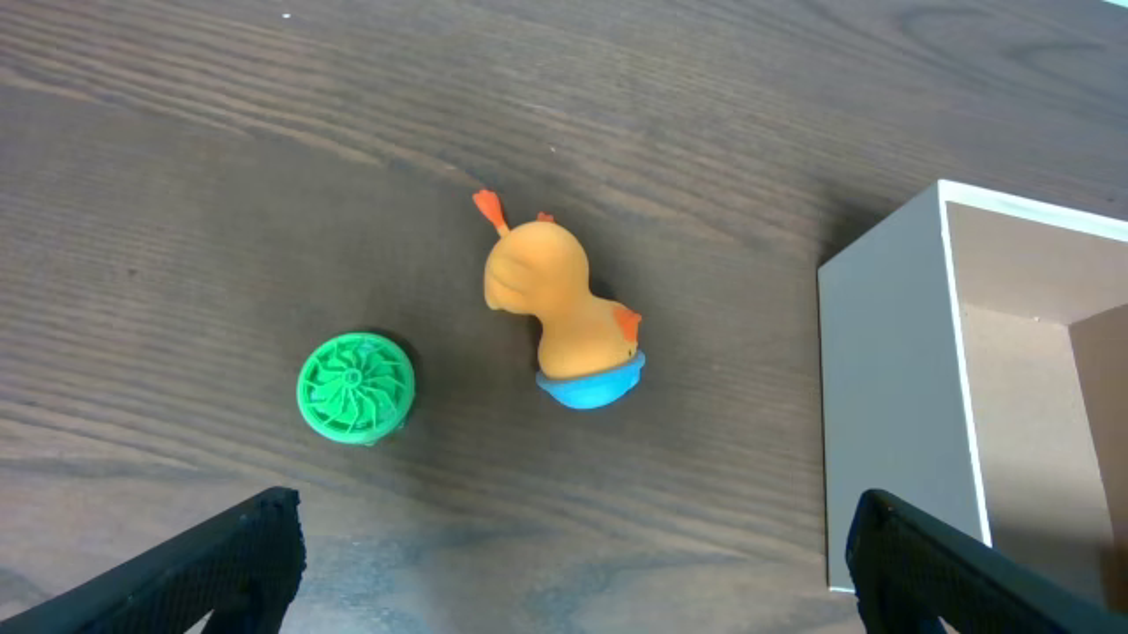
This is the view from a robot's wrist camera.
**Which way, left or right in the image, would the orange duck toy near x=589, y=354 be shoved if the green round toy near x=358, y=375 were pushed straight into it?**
Right

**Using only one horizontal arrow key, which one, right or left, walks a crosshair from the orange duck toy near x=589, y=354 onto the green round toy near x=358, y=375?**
Left

